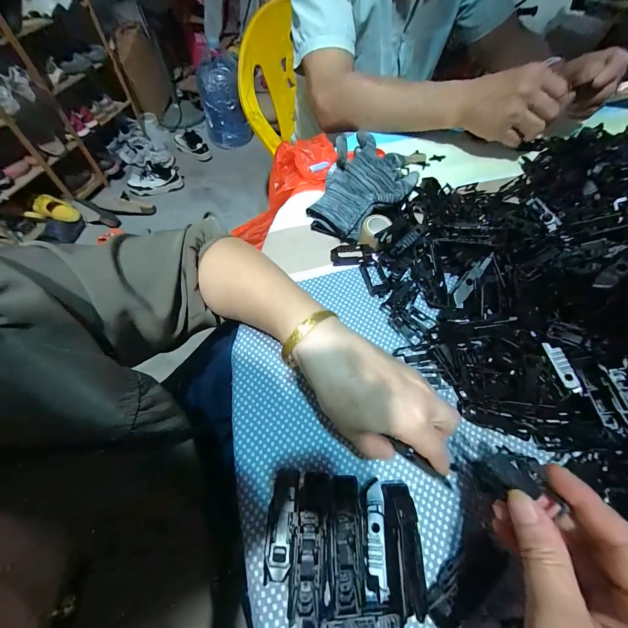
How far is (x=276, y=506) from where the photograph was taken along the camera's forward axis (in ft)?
0.68

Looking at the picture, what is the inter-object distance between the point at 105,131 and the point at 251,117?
1560 mm

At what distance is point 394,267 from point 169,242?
9.39 inches

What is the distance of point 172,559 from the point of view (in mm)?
223

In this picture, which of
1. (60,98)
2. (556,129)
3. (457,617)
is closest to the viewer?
(457,617)

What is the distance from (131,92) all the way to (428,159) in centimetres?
251.0

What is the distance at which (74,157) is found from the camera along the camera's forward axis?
5.242 feet

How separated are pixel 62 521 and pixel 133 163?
213.6cm

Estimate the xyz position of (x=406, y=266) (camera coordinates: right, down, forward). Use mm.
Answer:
(107, -54, 326)

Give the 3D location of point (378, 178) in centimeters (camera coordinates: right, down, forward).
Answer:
(8.1, -17.2, 36.0)

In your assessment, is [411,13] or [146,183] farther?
[146,183]

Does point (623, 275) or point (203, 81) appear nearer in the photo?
point (623, 275)

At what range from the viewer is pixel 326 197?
0.37 metres

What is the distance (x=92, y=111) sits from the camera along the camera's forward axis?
1.67m

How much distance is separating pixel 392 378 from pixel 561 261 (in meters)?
0.22

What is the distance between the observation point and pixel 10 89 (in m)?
1.21

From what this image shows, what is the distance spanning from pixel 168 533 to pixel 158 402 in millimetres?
107

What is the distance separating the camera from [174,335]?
261 mm

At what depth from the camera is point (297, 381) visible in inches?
10.47

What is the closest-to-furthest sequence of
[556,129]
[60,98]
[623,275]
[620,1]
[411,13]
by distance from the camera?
1. [623,275]
2. [556,129]
3. [411,13]
4. [620,1]
5. [60,98]

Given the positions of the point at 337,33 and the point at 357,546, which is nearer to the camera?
the point at 357,546

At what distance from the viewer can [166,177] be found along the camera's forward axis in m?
1.65

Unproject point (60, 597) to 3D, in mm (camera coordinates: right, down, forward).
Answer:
(-149, 166, 166)
